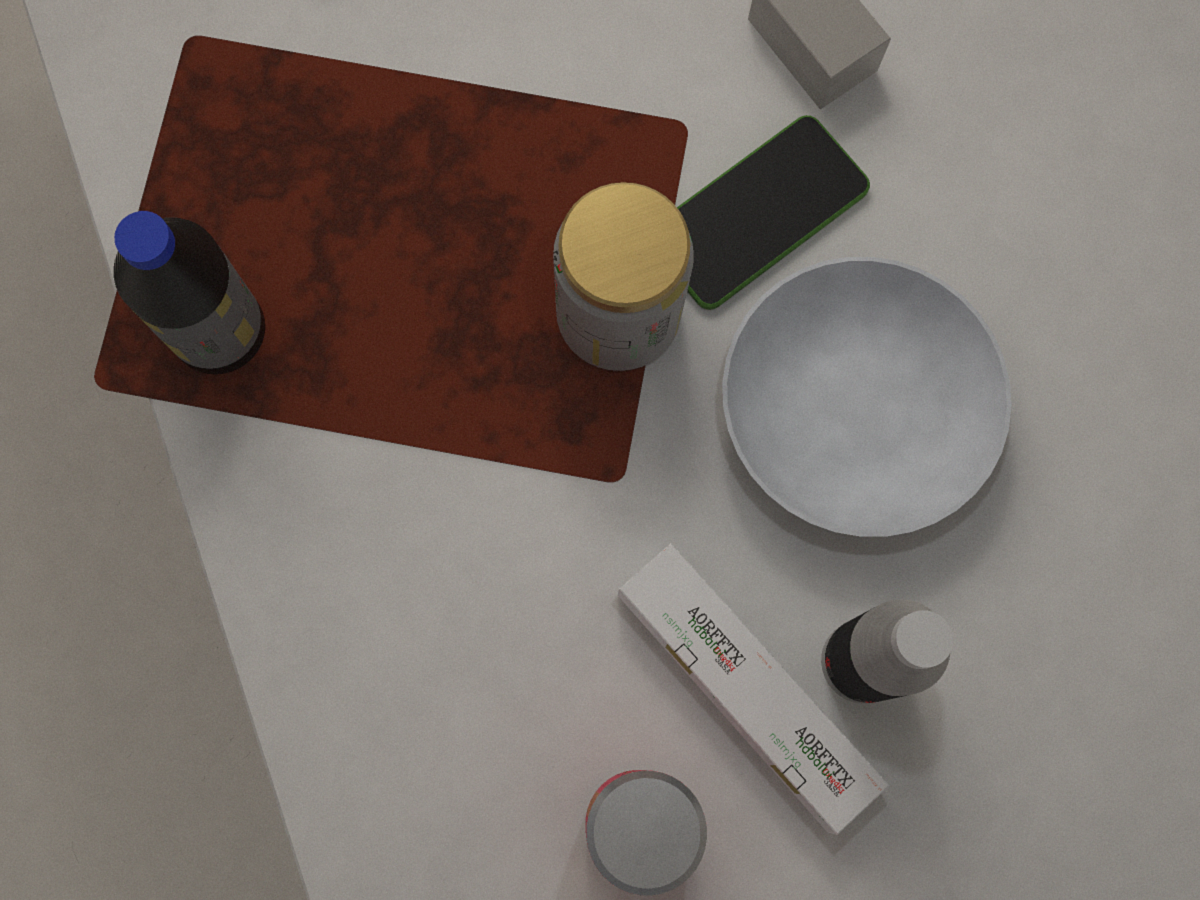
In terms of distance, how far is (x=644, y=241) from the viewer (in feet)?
2.751

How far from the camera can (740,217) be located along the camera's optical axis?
3.199ft

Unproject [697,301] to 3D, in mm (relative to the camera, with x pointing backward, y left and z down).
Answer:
(-964, -66, -100)

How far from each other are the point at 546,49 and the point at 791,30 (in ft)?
0.566

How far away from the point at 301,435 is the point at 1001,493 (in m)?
0.464

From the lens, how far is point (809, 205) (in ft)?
3.207

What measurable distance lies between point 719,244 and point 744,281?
3.1cm

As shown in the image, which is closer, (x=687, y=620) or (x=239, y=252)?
(x=687, y=620)

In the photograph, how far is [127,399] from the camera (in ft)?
5.655

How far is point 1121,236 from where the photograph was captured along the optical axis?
986 millimetres

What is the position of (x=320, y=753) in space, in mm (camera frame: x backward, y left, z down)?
(-904, 176, 191)

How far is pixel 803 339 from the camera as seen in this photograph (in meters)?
0.957

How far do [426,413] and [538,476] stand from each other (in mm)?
86

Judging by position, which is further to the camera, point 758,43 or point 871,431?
point 758,43

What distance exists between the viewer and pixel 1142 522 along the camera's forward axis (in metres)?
0.943

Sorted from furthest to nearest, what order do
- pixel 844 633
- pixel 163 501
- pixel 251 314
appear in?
pixel 163 501 > pixel 251 314 > pixel 844 633

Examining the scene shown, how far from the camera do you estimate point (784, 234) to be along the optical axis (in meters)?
0.973

